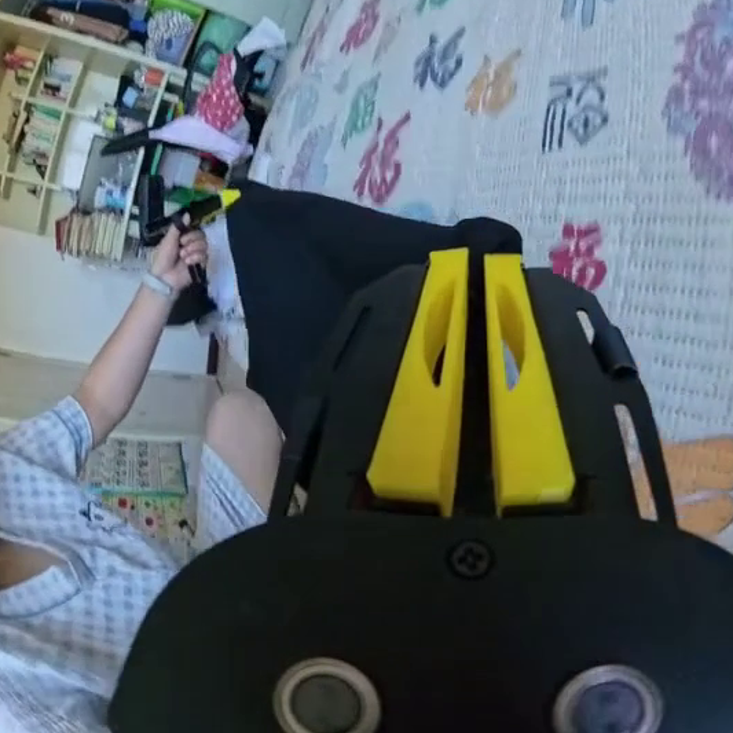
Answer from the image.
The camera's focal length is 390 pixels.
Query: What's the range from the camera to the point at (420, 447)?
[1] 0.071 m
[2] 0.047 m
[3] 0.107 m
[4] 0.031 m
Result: 1
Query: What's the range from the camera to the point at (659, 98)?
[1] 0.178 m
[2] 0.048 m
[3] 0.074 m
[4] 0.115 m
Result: 4
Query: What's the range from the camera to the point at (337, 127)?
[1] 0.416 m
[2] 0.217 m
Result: 1
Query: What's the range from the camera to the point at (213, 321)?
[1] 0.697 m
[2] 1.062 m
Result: 1
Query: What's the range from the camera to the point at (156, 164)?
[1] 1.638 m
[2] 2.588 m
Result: 1
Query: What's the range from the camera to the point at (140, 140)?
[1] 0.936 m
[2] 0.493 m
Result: 1
